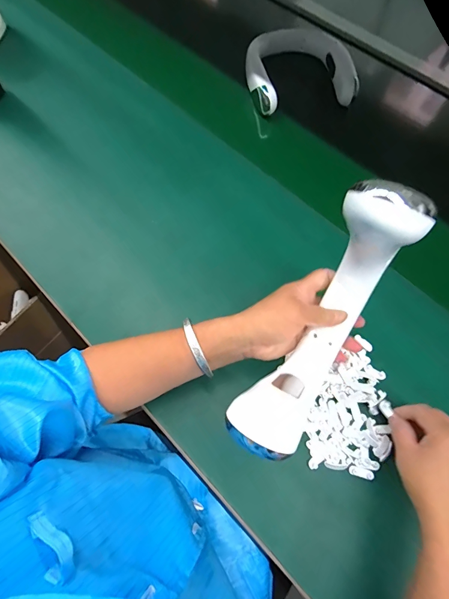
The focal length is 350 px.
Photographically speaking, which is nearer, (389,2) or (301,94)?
(301,94)

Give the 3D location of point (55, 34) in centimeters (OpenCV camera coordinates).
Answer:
(-36.7, -57.6, 75.6)

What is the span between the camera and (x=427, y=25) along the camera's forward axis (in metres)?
1.471

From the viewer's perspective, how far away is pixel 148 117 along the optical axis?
0.636 metres

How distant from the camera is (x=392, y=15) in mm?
1475

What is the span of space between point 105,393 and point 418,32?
1.922 metres

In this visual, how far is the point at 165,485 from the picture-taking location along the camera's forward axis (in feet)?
1.091

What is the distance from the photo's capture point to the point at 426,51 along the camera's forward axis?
5.005ft

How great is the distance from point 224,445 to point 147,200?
403 millimetres

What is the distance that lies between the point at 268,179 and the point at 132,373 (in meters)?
0.395

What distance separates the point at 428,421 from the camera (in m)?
0.366

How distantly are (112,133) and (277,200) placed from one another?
0.319 meters

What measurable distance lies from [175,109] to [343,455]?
629 millimetres

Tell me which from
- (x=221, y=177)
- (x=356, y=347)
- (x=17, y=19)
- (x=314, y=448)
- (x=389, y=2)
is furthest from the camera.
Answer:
(x=389, y=2)

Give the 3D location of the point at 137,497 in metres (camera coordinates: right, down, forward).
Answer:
(-0.073, 0.168, 0.295)

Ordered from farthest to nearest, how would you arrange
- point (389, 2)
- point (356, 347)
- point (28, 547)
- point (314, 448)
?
1. point (389, 2)
2. point (314, 448)
3. point (356, 347)
4. point (28, 547)

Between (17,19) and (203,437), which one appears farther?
(17,19)

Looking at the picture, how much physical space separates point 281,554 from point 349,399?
19.0 centimetres

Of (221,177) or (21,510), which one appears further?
(221,177)

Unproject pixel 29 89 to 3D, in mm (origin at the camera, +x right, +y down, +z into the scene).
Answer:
(-379, -409, 676)

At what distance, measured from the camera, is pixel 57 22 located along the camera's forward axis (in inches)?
30.01

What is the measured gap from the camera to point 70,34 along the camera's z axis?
748 millimetres

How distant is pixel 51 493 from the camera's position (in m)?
0.236
